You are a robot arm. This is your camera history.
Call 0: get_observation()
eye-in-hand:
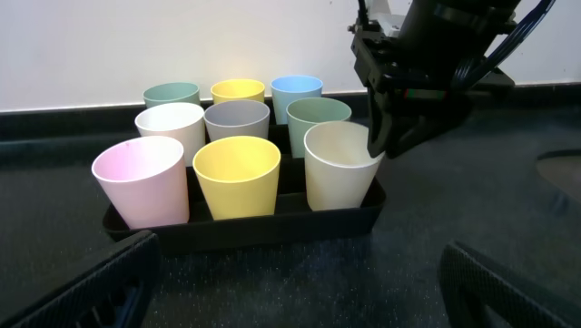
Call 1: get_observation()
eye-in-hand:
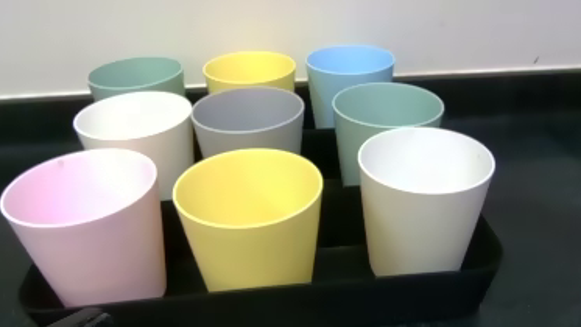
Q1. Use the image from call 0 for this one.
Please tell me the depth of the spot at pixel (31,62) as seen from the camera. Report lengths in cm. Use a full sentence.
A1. From the lens, the spot at pixel (31,62) is about 42 centimeters away.

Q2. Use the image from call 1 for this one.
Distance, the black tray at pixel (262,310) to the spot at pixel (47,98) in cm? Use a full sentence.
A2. The 3D distance between the black tray at pixel (262,310) and the spot at pixel (47,98) comes to 34 centimeters.

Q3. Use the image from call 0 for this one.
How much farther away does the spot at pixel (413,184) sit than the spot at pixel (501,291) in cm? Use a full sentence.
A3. Compared with the spot at pixel (501,291), the spot at pixel (413,184) is farther from the lens by 30 centimeters.

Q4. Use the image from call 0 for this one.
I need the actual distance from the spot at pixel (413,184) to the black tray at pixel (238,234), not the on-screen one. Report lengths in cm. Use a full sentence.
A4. A straight line from the spot at pixel (413,184) to the black tray at pixel (238,234) would be 23 centimeters long.

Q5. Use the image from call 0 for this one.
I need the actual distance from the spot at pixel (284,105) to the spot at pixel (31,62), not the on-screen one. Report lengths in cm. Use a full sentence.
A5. The actual distance between the spot at pixel (284,105) and the spot at pixel (31,62) is close to 37 centimeters.

